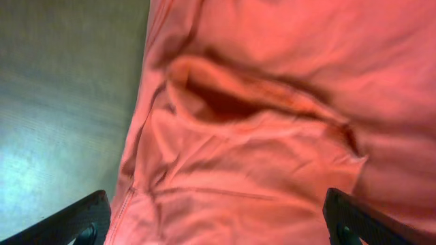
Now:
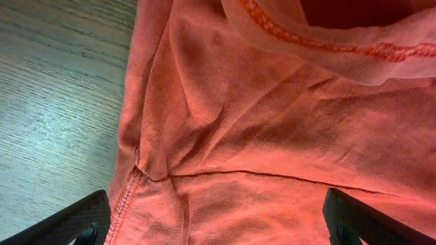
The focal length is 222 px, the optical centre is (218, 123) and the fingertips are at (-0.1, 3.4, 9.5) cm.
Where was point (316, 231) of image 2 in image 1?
[243, 227]
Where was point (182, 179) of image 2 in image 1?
[158, 192]
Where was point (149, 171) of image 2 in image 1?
[139, 189]
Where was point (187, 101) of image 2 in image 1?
[160, 150]
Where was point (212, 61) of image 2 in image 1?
[174, 128]
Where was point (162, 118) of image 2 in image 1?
[147, 159]
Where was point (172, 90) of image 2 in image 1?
[152, 144]
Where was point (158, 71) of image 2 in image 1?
[145, 135]
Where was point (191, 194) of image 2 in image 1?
[163, 204]
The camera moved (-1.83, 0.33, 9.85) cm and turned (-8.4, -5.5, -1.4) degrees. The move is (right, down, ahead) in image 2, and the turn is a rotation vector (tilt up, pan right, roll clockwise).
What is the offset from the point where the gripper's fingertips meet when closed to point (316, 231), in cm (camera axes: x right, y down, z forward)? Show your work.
Match in image 1: (243, 227)
Lens distortion: small
With the camera's turn undone = (243, 227) rotated by (8.4, 5.5, 1.4) degrees = (261, 192)
Parallax in x = 261 - 316 = -55 px
Pixels from centre = 261 - 218 = 43 px
Depth = (focal length · move right - pixels from centre · move ahead) / parallax = (222 · (-1.83) - 43 · 9.85) / (-55) = (-406.26 - 423.55) / (-55) = -829.81 / (-55) = 15.1 cm
Right of the camera ≈ 6.7 cm
Down from the camera ≈ 7.5 cm
Offset = (right, down, depth) - fingertips = (6.7, 7.5, 15.1) - (-0.1, 3.4, 9.5) = (6.8, 4.1, 5.6) cm
If I closed now, would that point be between the fingertips? no
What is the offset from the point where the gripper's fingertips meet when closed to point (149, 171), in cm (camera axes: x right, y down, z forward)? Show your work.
Match in image 1: (139, 189)
Lens distortion: small
With the camera's turn undone = (139, 189) rotated by (8.4, 5.5, 1.4) degrees = (163, 152)
Parallax in y = 152 - 171 = -19 px
Pixels from centre = 152 - 123 = 29 px
Depth = (focal length · move down - pixels from centre · move ahead) / parallax = (222 · 0.33 - 29 · 9.85) / (-19) = (73.26 - 285.65) / (-19) = -212.39 / (-19) = 11.2 cm
Right of the camera = (x - centre x) · depth / focal length = (149 - 218) · 11.2 / 222 = -3.5 cm
Down from the camera = (y - centre y) · depth / focal length = (171 - 123) · 11.2 / 222 = 2.4 cm
Offset = (right, down, depth) - fingertips = (-3.5, 2.4, 11.2) - (-0.1, 3.4, 9.5) = (-3.4, -1.0, 1.7) cm
If I closed now, would that point be between the fingertips? no
